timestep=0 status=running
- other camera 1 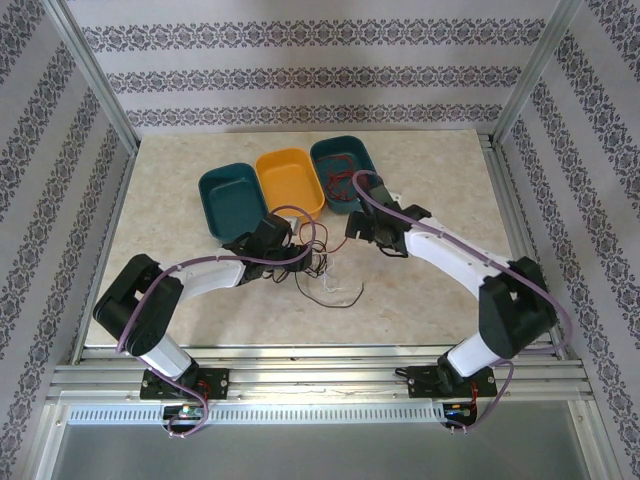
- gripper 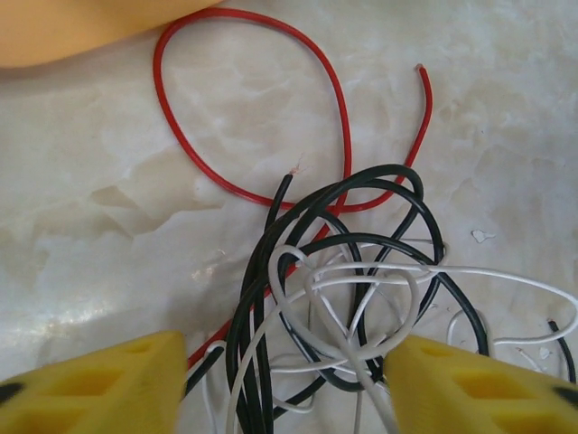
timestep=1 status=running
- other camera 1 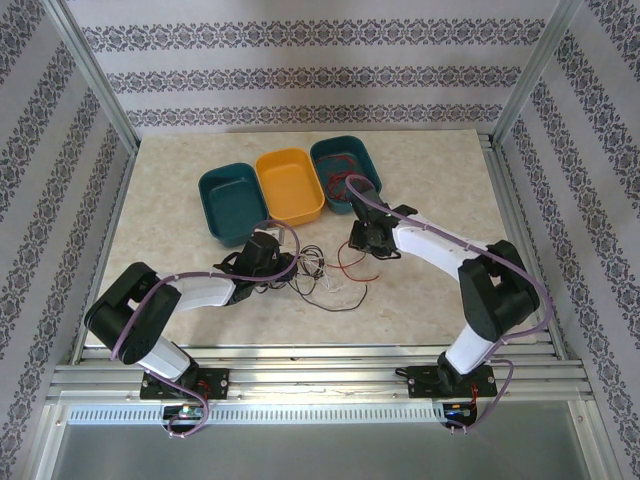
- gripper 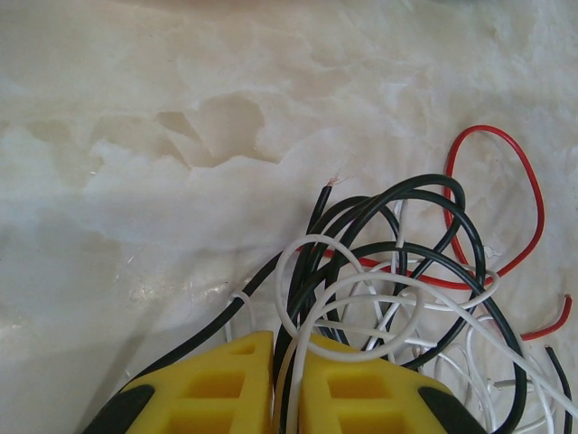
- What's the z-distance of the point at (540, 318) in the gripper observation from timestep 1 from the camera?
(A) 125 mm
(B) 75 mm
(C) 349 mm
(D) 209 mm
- D
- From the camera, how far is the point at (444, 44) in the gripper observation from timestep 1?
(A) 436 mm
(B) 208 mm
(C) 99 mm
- B
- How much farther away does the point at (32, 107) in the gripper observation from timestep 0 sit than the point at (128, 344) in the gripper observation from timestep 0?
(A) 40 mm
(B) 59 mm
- A
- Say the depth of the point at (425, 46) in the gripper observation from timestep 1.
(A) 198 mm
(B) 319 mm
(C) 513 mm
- A
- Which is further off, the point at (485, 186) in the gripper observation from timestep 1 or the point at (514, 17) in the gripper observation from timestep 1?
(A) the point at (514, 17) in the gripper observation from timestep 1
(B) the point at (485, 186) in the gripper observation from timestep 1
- A
